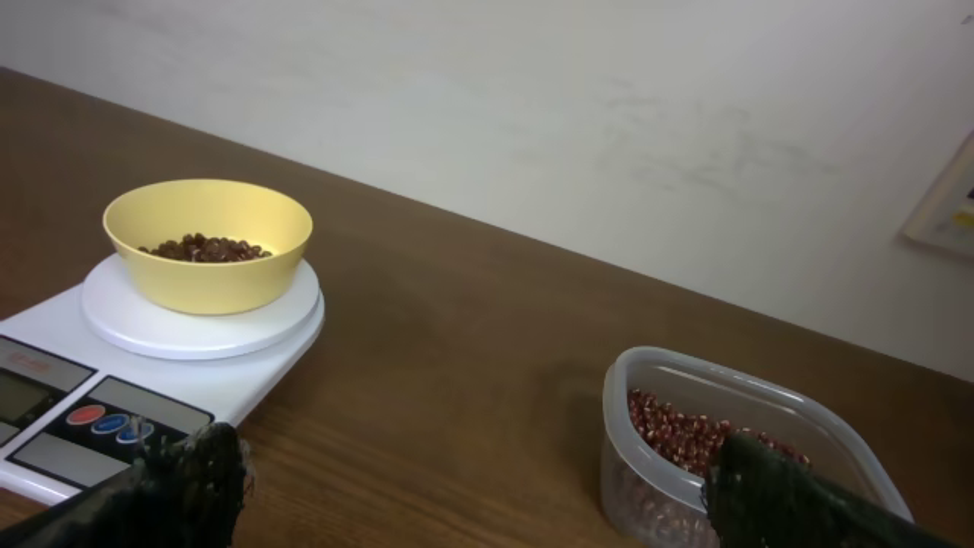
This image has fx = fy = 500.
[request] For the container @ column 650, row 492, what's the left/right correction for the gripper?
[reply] right by 8.7 cm
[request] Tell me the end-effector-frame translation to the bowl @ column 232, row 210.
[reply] left by 19.1 cm, down by 4.0 cm, forward by 28.3 cm
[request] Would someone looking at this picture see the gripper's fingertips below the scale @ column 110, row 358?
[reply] yes
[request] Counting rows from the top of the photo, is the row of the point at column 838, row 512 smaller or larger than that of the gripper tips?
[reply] larger
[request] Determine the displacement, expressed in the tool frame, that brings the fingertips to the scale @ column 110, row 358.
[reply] left by 21.4 cm, down by 9.0 cm, forward by 16.1 cm
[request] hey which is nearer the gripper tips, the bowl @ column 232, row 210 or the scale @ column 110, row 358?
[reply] the scale
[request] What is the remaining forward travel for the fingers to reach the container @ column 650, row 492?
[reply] 11.4 cm
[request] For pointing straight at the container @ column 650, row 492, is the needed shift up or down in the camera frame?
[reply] down
